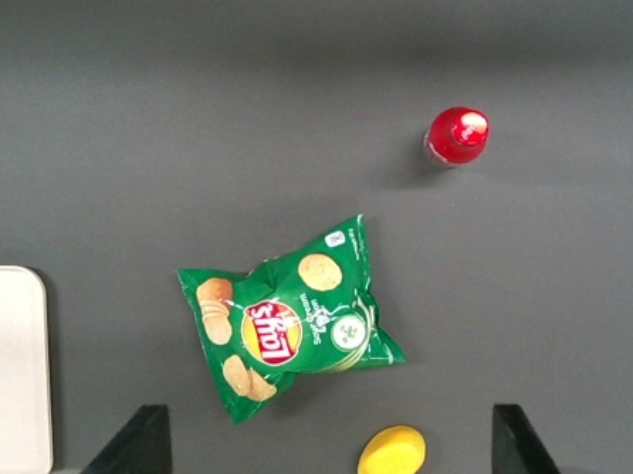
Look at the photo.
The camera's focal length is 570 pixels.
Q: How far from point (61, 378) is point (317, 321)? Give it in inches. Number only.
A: 11.9
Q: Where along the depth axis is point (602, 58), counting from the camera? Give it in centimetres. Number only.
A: 56.6
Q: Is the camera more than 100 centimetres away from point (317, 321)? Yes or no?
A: No
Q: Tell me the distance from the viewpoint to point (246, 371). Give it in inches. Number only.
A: 22.0
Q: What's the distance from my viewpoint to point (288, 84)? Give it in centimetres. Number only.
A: 59.0
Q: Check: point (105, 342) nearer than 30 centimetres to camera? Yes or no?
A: No
